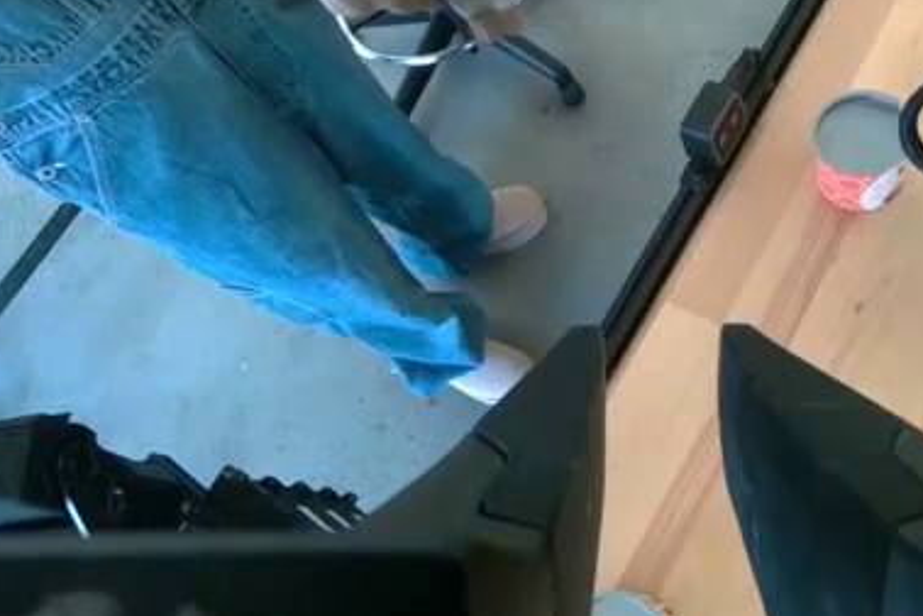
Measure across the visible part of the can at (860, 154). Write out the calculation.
Real span: about 8.1 cm
Edges: (860, 91), (860, 211)
Span in pixels = 211 - 91 = 120 px
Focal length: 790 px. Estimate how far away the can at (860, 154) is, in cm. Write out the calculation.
Distance from the camera = focal length * real span / span in pixels = 790 * 8.1 / 120 = 53.3 cm
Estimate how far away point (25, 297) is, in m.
1.81
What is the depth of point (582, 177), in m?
1.56
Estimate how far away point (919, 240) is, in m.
0.54
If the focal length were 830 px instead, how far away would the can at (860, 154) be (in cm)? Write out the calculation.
Distance from the camera = focal length * real span / span in pixels = 830 * 8.1 / 120 = 56.0 cm
